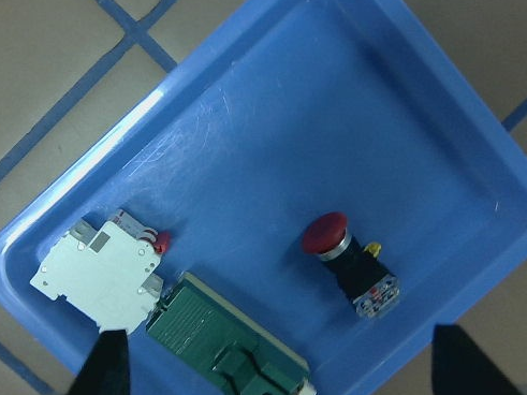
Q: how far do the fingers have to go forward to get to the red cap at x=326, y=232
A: Estimated 182 mm.
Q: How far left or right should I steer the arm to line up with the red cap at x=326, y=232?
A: Just about 49 mm right.
